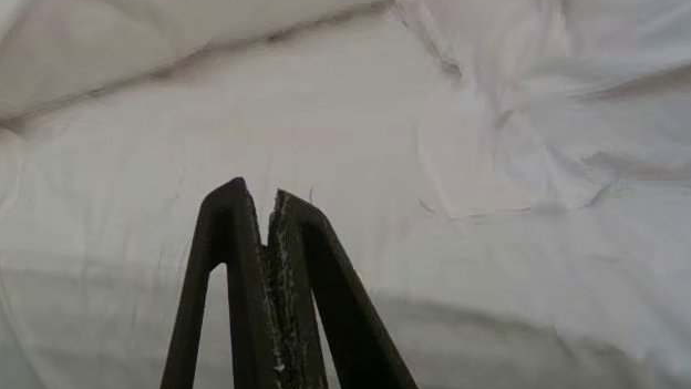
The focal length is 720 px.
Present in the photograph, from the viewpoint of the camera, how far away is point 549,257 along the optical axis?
19.22 inches

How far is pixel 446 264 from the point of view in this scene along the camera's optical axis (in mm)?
469

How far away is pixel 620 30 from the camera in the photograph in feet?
1.84

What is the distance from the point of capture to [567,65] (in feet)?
1.85

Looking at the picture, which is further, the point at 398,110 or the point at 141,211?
the point at 398,110

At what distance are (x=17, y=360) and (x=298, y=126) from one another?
28.3cm

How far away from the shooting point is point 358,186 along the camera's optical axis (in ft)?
1.69

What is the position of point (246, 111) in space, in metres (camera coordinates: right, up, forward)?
(-0.086, 0.070, 0.603)

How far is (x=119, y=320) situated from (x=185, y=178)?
114 mm

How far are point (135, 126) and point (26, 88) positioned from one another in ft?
0.29

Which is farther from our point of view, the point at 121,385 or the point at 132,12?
the point at 132,12

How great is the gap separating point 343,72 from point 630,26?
0.846 feet

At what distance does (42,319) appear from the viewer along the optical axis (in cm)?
42.2

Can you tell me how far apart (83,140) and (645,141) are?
403 millimetres

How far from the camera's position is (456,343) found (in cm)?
45.8

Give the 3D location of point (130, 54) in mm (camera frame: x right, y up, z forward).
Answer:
(-184, 119, 596)

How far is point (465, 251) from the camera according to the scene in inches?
18.87

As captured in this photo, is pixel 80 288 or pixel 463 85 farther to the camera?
pixel 463 85

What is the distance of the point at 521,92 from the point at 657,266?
161 mm

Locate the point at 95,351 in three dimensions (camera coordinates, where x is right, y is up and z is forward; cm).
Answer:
(-15.9, -10.0, 43.0)

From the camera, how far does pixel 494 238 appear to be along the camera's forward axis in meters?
0.49
